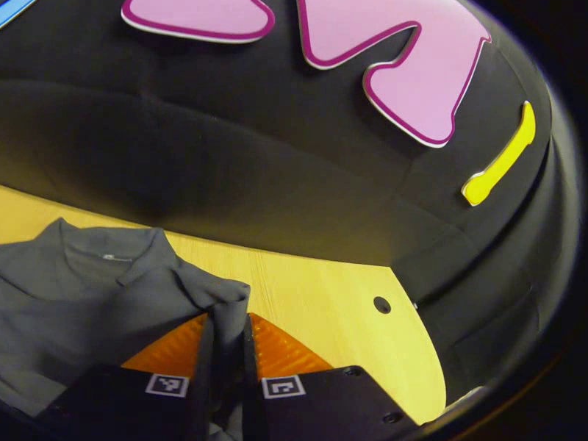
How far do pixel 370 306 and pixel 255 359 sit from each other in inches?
14.81

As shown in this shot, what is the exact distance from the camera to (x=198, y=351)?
8.2 centimetres

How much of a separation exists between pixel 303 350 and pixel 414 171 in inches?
10.13

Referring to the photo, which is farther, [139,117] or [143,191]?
[143,191]

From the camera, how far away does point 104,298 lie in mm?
141

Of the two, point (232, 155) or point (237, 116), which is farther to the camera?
point (232, 155)

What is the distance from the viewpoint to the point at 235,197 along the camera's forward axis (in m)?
0.264

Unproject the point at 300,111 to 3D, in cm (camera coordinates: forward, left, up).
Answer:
(18.3, -1.0, 10.5)

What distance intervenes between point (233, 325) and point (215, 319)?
13mm

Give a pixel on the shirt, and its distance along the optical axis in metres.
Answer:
[56,301], 0.109 metres

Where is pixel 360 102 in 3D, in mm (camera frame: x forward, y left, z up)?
(183, -67, 116)

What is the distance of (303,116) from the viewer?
18.8 centimetres

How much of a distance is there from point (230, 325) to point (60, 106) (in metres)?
0.255

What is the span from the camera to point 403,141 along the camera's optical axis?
0.739 ft

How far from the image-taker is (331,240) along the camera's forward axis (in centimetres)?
38.0

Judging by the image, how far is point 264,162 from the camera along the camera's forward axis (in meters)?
0.225

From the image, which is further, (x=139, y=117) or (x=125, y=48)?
(x=139, y=117)

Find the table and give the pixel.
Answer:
(320, 294)

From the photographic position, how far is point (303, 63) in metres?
0.145
